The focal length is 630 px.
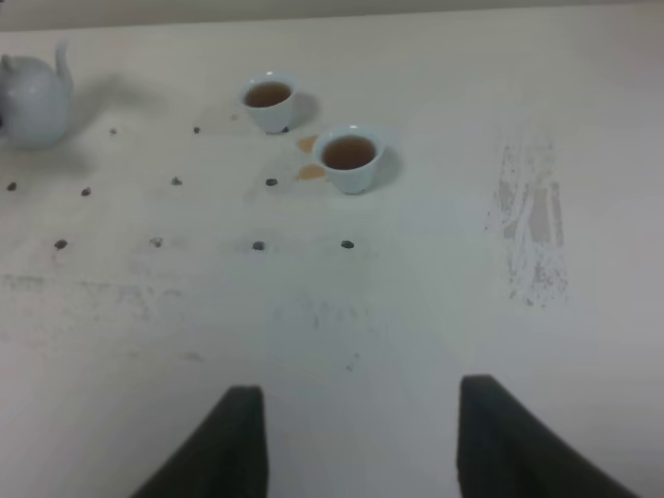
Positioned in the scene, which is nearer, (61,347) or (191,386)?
(191,386)

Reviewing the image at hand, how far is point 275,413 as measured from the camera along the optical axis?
0.408 m

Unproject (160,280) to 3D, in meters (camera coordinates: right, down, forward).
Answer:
(-0.136, 0.024, 0.494)

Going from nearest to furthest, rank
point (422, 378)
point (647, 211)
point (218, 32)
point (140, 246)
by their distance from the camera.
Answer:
1. point (422, 378)
2. point (647, 211)
3. point (140, 246)
4. point (218, 32)

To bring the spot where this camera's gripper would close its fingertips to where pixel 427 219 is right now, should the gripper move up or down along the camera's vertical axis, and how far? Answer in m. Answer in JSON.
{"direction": "up", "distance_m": 0.054}

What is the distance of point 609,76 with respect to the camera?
595 millimetres

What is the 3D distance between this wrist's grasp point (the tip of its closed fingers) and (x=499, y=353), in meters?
0.316

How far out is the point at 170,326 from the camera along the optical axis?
46.4cm

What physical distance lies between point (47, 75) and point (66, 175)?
98 mm

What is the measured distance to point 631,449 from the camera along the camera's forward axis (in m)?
0.365

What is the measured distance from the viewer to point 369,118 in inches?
23.44

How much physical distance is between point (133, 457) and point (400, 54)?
1.531 feet

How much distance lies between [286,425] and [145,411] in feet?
0.318

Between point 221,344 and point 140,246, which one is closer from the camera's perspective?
point 221,344

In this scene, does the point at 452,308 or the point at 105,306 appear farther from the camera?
the point at 105,306

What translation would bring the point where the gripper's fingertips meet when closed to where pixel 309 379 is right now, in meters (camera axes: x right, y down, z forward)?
(-0.019, 0.056, 0.300)

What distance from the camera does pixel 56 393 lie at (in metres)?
0.438

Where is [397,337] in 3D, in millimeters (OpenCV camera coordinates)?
(43, 60, 433)

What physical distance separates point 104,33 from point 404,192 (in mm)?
465

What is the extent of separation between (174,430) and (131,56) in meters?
0.478

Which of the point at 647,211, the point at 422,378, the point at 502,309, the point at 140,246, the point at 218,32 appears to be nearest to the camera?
the point at 422,378

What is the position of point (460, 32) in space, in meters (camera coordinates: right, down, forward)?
(0.133, -0.231, 0.675)

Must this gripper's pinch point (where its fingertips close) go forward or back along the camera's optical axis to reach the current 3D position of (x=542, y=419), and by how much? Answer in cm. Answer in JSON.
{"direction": "forward", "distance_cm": 26.2}

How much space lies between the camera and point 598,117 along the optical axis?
0.557m

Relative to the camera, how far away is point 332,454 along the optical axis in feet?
1.262

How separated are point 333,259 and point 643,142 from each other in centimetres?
27.8

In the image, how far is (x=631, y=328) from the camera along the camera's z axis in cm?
41.7
